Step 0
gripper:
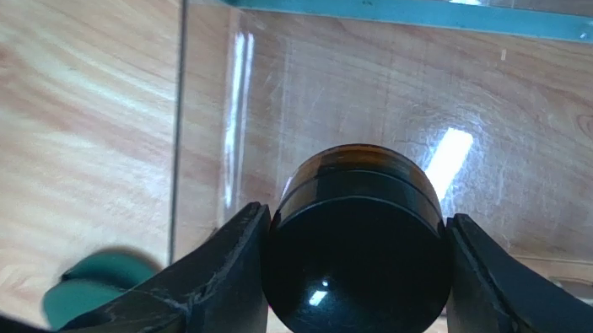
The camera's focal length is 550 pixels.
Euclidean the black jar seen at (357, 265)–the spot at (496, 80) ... 0.157 metres
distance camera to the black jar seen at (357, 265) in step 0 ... 0.126 metres
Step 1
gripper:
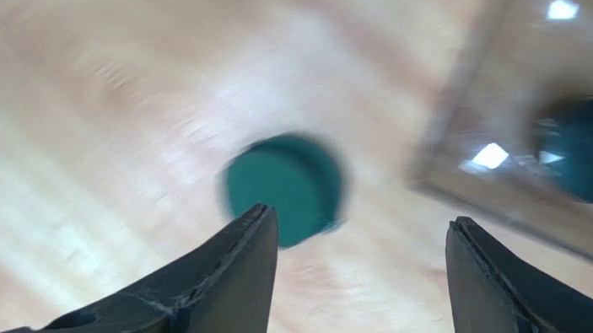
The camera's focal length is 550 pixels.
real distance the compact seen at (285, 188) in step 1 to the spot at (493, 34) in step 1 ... 0.122 metres
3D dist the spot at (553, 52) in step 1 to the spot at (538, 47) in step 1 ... 0.008 metres
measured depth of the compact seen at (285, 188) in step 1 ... 0.260 metres
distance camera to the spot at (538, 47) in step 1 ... 0.244 metres
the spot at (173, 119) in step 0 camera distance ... 0.265 metres
